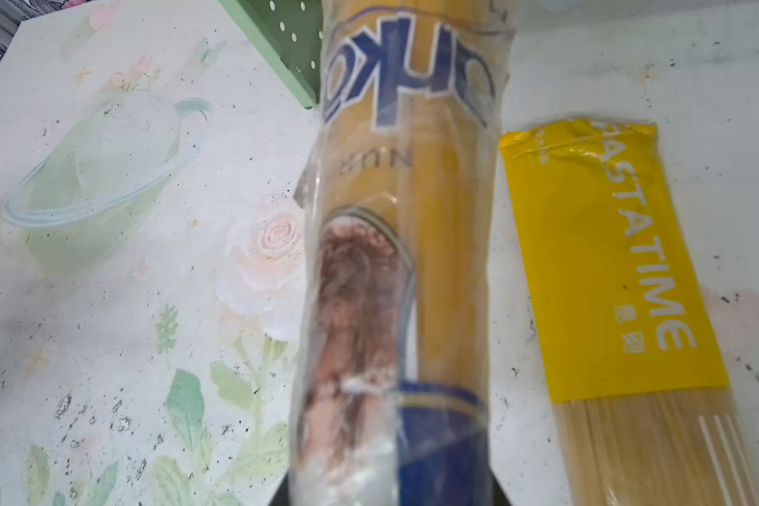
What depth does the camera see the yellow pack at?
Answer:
20.2 cm
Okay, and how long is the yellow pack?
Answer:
14.1 cm
